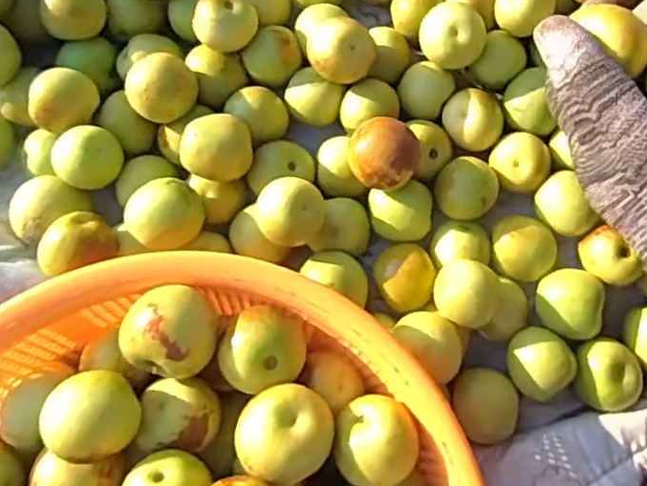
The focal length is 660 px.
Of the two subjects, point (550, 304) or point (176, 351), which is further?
point (550, 304)

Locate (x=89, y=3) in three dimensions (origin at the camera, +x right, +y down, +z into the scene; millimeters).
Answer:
(-132, -136, 373)

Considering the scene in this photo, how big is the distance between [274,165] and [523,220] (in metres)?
0.141

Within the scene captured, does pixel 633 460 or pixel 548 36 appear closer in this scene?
pixel 548 36

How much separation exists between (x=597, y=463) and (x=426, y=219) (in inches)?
5.86

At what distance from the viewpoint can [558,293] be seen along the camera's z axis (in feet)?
1.143

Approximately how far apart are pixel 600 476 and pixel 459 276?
0.396 ft

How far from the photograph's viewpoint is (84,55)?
0.385 meters

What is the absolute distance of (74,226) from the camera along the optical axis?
0.344 meters

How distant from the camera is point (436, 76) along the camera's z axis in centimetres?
37.1

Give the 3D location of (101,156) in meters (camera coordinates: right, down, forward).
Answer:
(-0.115, -0.047, 0.358)

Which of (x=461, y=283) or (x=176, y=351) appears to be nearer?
(x=176, y=351)

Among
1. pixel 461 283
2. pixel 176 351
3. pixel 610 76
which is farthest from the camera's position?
pixel 461 283

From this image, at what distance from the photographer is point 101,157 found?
35.7 cm

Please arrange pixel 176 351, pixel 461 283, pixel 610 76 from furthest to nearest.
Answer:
1. pixel 461 283
2. pixel 176 351
3. pixel 610 76

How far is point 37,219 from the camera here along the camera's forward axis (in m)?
0.357

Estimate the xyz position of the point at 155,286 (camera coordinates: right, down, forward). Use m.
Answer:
(-0.075, 0.018, 0.312)

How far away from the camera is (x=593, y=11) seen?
273mm

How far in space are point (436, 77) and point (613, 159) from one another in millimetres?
145

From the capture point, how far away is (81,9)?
37.0 centimetres

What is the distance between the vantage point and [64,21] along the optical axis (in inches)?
14.50

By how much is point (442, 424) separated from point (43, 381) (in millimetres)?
180

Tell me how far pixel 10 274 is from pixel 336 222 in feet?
0.535
